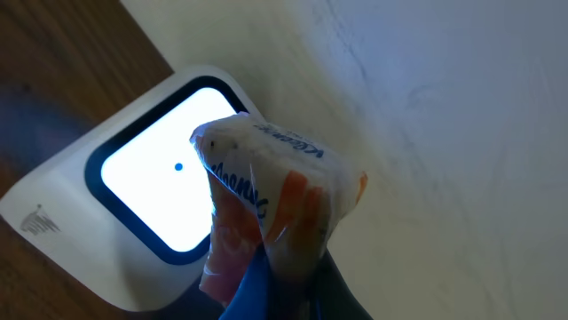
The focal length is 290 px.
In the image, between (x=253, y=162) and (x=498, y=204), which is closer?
(x=253, y=162)

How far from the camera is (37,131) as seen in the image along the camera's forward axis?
0.559 ft

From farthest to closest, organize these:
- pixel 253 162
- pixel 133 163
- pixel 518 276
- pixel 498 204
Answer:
pixel 518 276 → pixel 498 204 → pixel 133 163 → pixel 253 162

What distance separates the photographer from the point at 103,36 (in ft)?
0.690

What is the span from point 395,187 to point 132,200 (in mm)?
173

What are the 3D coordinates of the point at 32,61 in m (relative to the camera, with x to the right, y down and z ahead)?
(-0.154, -0.060, 0.177)

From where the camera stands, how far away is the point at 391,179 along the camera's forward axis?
210mm

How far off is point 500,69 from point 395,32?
55 mm

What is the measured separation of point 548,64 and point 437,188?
0.302 feet

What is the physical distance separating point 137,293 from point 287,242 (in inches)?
4.53

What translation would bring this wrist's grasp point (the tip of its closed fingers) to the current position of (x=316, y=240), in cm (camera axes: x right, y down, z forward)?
(0.9, -1.5, -2.6)

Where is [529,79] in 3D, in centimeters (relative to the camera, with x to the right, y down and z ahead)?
(12.1, -3.8, 13.9)

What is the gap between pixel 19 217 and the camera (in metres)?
0.131

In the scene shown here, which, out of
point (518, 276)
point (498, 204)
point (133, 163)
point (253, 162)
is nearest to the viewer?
point (253, 162)

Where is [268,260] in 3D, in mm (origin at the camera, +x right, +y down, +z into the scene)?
(-3, 27, 76)

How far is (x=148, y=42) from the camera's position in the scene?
0.769 feet

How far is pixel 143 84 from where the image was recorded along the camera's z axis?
0.222 m

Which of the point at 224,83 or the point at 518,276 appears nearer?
the point at 224,83

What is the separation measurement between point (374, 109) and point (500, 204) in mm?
102

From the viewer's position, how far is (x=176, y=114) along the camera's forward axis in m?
0.149

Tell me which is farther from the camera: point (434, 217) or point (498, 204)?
point (434, 217)

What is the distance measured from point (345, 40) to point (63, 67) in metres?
0.182

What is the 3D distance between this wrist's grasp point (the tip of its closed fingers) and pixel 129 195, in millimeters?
85

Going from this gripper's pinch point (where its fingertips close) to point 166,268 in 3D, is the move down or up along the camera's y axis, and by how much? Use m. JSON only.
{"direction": "down", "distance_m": 0.020}

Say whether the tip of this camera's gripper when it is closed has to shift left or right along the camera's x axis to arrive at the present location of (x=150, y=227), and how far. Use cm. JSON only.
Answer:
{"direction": "left", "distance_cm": 6.4}

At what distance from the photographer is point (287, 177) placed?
0.069m

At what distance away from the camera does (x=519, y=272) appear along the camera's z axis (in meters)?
0.208
